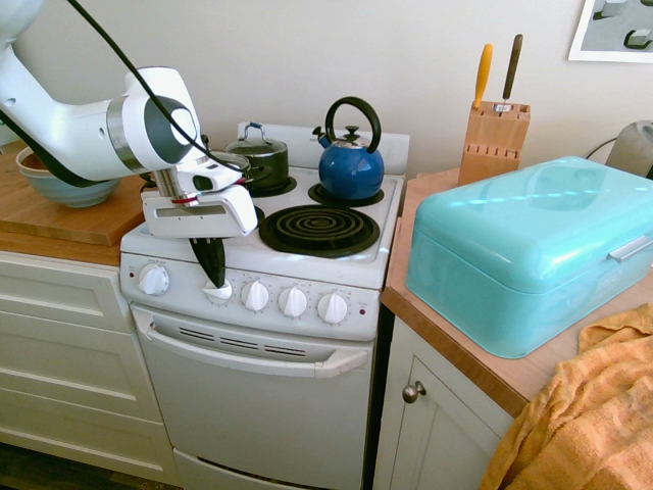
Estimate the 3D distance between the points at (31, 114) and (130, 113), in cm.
9.8
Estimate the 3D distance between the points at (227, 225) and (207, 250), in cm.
7.6
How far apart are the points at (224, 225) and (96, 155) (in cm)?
19.5
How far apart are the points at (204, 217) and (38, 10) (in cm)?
33.3
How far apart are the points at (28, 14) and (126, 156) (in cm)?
17.8
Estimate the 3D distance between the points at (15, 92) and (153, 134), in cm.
13.3
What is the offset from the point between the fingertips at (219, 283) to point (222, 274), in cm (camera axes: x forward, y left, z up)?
-0.8, -0.7, 1.7
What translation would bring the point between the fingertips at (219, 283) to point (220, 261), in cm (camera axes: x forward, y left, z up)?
-1.9, -0.7, 3.8
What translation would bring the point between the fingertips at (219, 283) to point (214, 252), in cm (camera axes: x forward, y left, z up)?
-3.9, -0.2, 5.4
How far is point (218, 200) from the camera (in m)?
0.595
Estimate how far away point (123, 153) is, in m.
0.480
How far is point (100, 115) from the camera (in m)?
0.473
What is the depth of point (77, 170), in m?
0.494
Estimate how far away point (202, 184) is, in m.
0.578
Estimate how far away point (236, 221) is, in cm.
60.1
